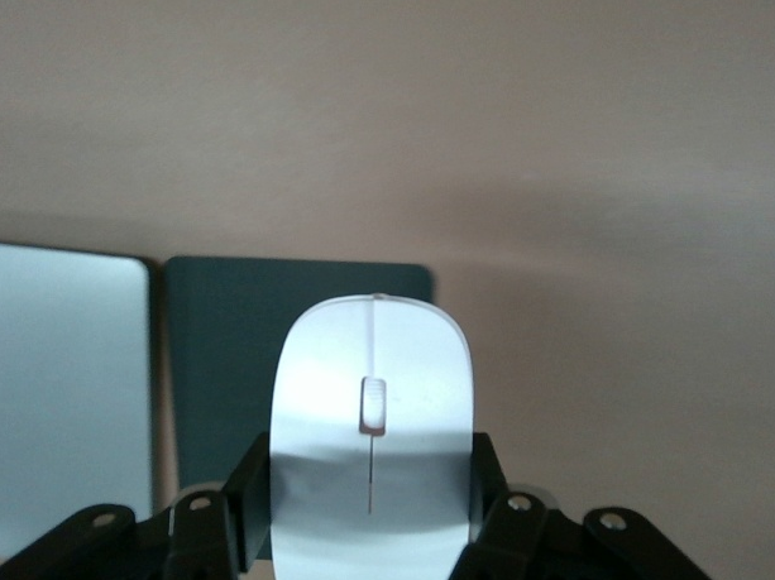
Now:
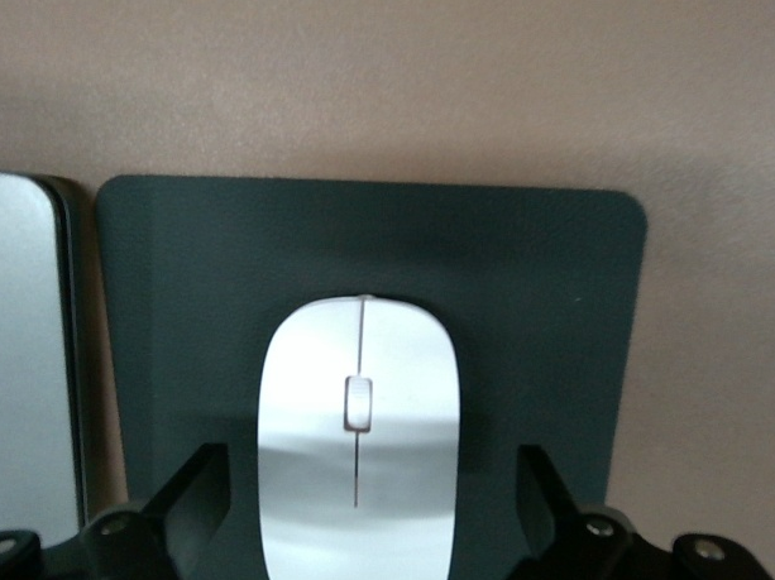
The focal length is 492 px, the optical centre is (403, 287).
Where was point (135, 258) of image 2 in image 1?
[182, 297]
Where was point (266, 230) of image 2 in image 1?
[246, 284]
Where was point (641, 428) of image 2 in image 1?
hidden
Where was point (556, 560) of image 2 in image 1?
on the gripper
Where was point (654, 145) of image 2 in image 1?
[437, 242]
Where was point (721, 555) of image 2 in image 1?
on the gripper
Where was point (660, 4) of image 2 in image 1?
[433, 178]
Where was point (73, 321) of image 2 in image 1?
[151, 328]
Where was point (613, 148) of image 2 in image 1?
[417, 244]
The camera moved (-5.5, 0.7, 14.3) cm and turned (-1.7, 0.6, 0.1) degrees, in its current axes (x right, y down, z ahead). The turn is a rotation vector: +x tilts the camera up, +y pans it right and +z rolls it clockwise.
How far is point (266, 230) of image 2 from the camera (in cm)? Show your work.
In image 1: (246, 284)
Lens distortion: small
With the camera's turn undone = (246, 284) rotated by (1.7, -0.6, -0.1) degrees = (240, 270)
Shift in y = 270 - 230 = 40 px
Pixels from centre = 270 - 287 = -17 px
Depth = (focal length × move down - pixels from centre × move ahead) / shift = (492 × 0.7 - (-17) × 14.3) / 40 = (344.4 - (-243.1)) / 40 = 587.5 / 40 = 14.7 cm
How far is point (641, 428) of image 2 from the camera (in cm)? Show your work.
In image 1: hidden, so can't triangulate
Estimated depth ≈ 16.0 cm
